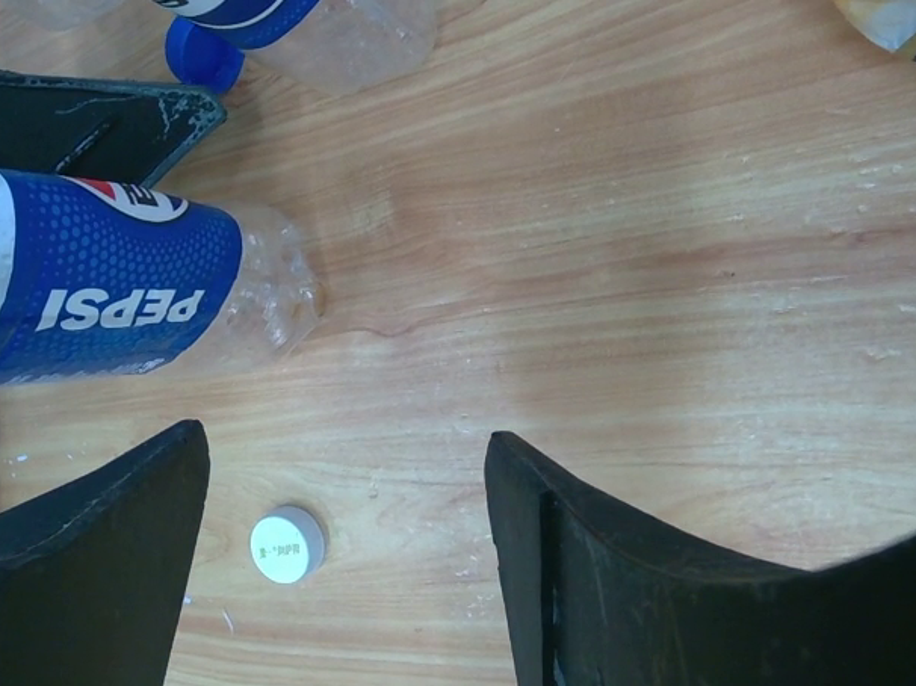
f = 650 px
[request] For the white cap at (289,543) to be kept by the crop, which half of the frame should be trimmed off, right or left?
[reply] right
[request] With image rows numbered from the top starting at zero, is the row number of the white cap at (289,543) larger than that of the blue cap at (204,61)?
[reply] yes
